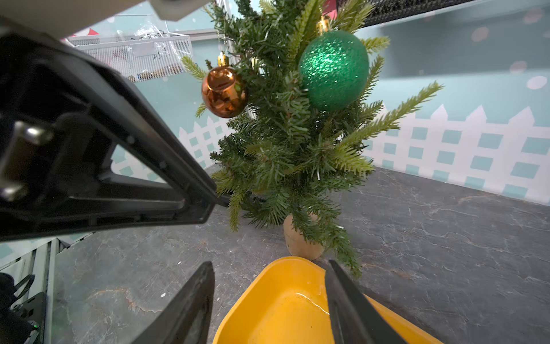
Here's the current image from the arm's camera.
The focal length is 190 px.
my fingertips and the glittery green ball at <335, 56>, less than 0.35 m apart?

yes

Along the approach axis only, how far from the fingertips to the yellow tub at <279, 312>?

About 10.5 cm along the axis.

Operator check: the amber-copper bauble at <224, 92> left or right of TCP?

My answer: left.

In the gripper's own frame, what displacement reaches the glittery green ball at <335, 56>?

You'd move 4.8 cm right, 9.2 cm up and 10.5 cm forward.

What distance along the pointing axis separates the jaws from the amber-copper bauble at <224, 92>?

13.2 cm in the pointing direction.

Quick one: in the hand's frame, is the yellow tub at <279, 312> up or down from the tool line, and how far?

The up/down offset of the yellow tub at <279, 312> from the tool axis, in the end effector's frame, is 22.3 cm down.

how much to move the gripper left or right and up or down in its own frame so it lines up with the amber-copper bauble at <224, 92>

To center the amber-copper bauble at <224, 92> on the tool axis, the gripper moves 4.6 cm left and 6.5 cm up.

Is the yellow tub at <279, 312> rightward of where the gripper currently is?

yes

